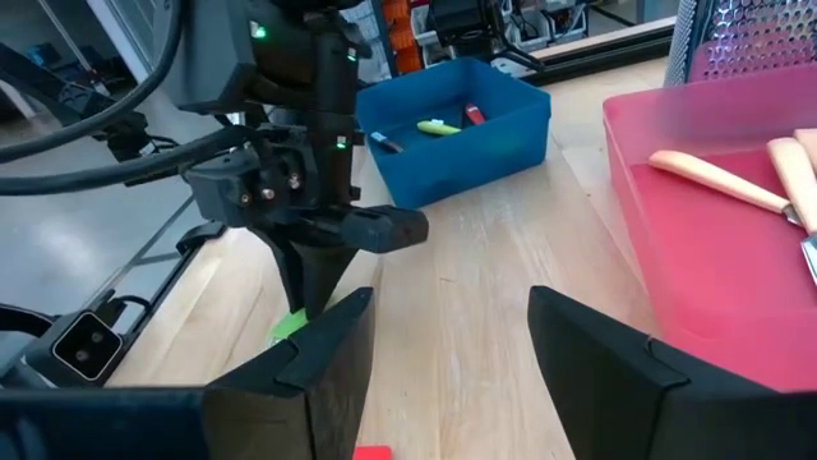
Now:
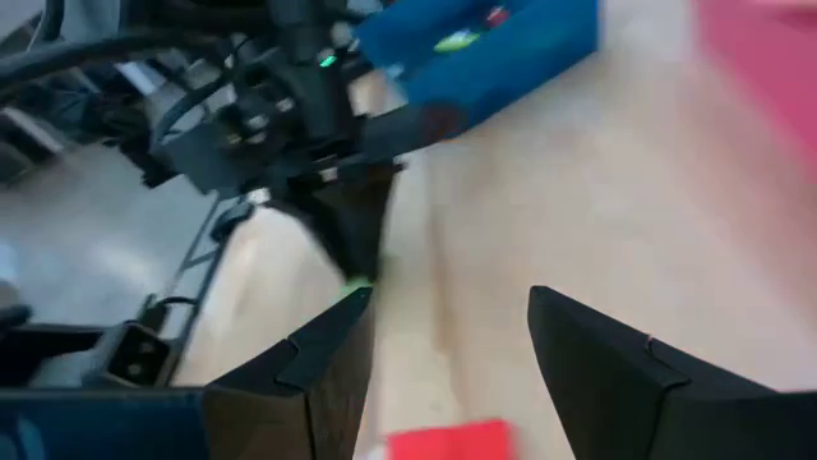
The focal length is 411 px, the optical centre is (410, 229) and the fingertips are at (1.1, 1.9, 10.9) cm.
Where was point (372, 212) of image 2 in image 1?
[333, 267]
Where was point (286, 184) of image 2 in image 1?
[273, 227]
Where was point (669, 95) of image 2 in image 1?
[582, 214]
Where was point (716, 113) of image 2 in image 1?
[610, 237]
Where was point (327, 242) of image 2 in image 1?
[286, 278]
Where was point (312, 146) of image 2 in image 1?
[306, 206]
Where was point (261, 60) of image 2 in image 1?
[286, 130]
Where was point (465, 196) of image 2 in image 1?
[408, 263]
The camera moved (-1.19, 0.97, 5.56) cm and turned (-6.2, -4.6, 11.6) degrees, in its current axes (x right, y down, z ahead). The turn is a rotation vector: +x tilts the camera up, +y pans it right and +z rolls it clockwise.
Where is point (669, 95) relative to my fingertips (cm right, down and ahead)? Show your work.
Match in image 1: (582, 214)
Lens distortion: small
With the camera's turn undone = (582, 214) rotated by (6.2, 4.6, -11.6) degrees = (613, 128)
Shift in x = 613 - 669 = -56 px
Pixels from centre = 613 - 410 = 203 px
Depth = (focal length * move right - pixels from centre * move ahead) / shift = (411 * (-1.19) - 203 * 5.56) / (-56) = (-489.09 - 1128.68) / (-56) = -1617.77 / (-56) = 28.9 cm
Right of the camera ~ 18.5 cm
Down from the camera ~ -9.6 cm
Offset = (right, down, depth) - fingertips = (18.5, -9.6, 28.9) - (1.1, 1.9, 10.9) = (17.4, -11.5, 18.0) cm
Would closing now pinch that exact spot? no
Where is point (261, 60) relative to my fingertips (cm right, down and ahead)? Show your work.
Match in image 1: (286, 130)
Lens distortion: small
With the camera's turn undone = (286, 130) rotated by (6.2, 4.6, -11.6) degrees = (296, 109)
Shift in y = 109 - 60 = 49 px
Pixels from centre = 109 - 229 = -120 px
Depth = (focal length * move down - pixels from centre * move ahead) / shift = (411 * 0.97 - (-120) * 5.56) / 49 = (398.67 - (-667.2)) / 49 = 1065.87 / 49 = 21.8 cm
Right of the camera = (x - centre x) * depth / focal length = (261 - 410) * 21.8 / 411 = -7.9 cm
Down from the camera = (y - centre y) * depth / focal length = (60 - 229) * 21.8 / 411 = -9.0 cm
Offset = (right, down, depth) - fingertips = (-7.9, -9.0, 21.8) - (1.1, 1.9, 10.9) = (-9.0, -10.9, 10.9) cm
Would closing now pinch that exact spot? no
